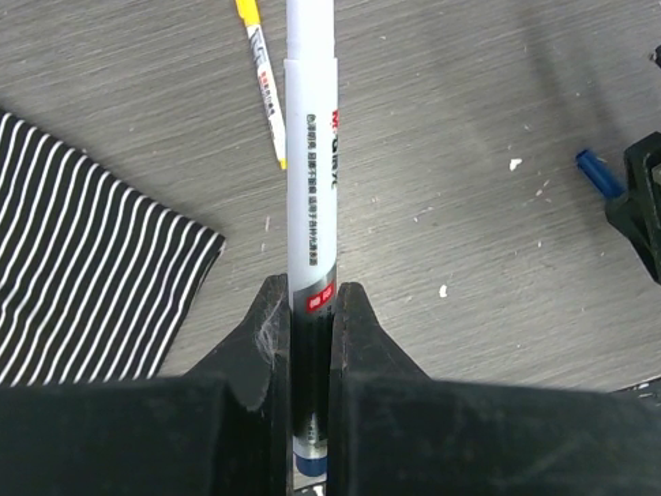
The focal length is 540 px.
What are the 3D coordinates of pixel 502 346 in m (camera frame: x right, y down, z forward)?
(0.129, 0.074, 0.408)

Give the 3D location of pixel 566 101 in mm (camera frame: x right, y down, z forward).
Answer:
(171, -107, 387)

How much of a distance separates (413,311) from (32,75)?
12.53 inches

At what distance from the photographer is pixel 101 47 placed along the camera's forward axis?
14.08 inches

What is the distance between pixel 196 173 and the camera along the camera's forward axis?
37.4 cm

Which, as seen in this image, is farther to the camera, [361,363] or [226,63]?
[226,63]

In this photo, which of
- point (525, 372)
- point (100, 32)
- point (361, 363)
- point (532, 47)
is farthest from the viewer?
point (525, 372)

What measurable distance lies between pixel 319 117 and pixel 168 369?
0.34 meters

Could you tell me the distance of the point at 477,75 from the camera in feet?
1.25

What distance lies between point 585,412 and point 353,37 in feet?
1.21

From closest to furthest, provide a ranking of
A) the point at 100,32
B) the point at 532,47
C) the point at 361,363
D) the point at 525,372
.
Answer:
the point at 361,363
the point at 100,32
the point at 532,47
the point at 525,372

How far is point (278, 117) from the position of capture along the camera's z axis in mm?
364

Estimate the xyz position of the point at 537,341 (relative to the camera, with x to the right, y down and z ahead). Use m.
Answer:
(0.156, 0.070, 0.409)

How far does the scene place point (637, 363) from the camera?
0.42 meters

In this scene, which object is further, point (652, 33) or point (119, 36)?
point (652, 33)

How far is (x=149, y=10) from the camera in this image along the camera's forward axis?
1.171 feet

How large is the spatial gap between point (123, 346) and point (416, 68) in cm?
28.6

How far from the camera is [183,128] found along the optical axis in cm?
36.9

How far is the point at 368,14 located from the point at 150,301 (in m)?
0.25

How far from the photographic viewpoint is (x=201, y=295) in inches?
15.20

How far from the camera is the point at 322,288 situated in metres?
0.11

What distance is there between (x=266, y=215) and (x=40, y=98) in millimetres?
177
